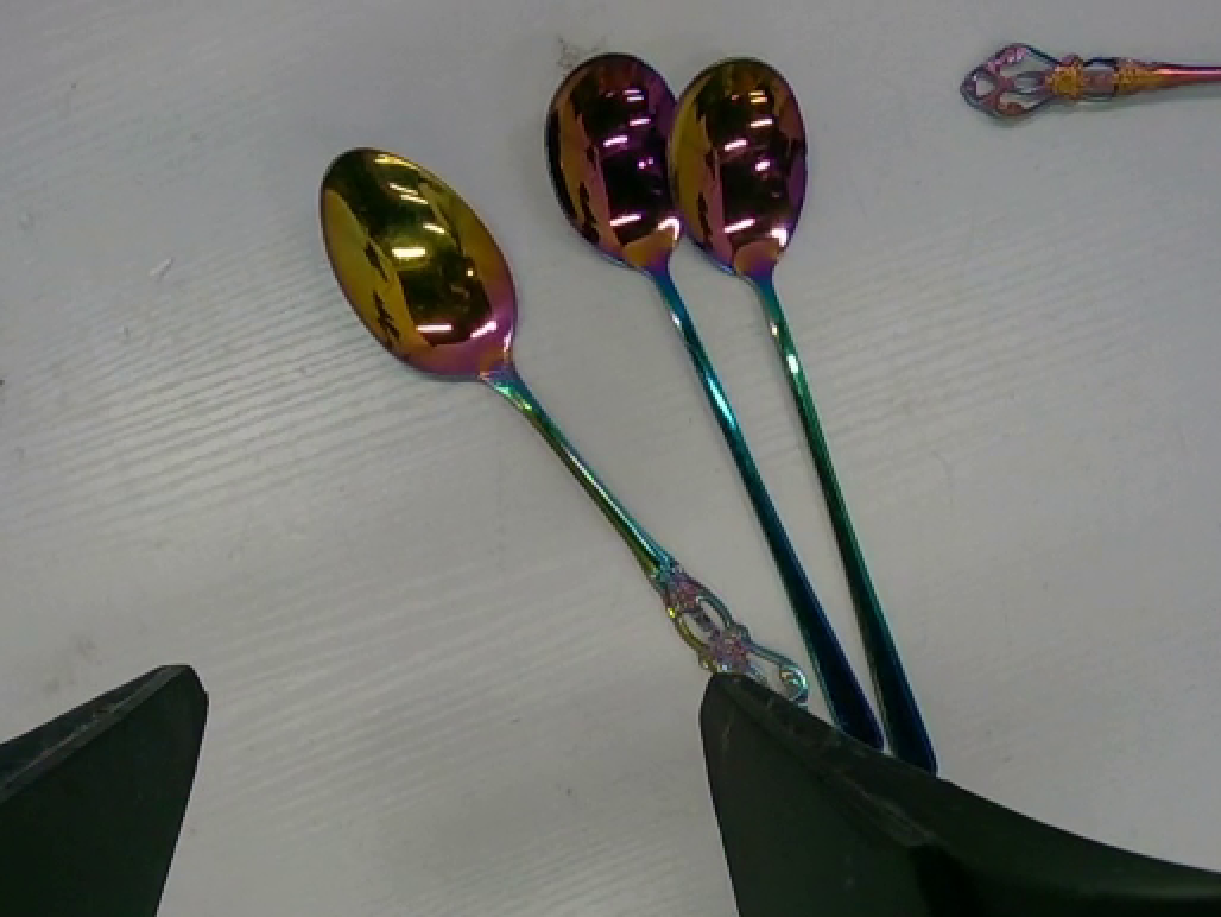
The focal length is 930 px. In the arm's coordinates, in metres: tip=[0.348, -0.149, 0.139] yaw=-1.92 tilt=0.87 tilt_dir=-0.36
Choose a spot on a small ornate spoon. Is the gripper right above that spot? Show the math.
Small ornate spoon: pixel (416, 262)
Going straight down, the gripper lands at: (462, 638)
Error right in the image ≈ -0.011 m
Error up in the image ≈ 0.098 m
Image right, in the arm's axes = (cos(yaw), sin(yaw)) = (cos(-1.92), sin(-1.92)) = (-0.342, -0.940)
Image up, in the arm's axes = (-sin(yaw), cos(yaw)) = (0.940, -0.342)
Move = error right × image right + error up × image up = -0.011 × (-0.342, -0.940) + 0.098 × (0.940, -0.342) = (0.096, -0.023) m
Target = tip + move = (0.348, -0.149) + (0.096, -0.023) = (0.444, -0.172) m
Length of the move = √(0.096² + (-0.023)²) = 0.099 m
Lined up (within 0.02 m)? 0.099 ≥ 0.02, so no
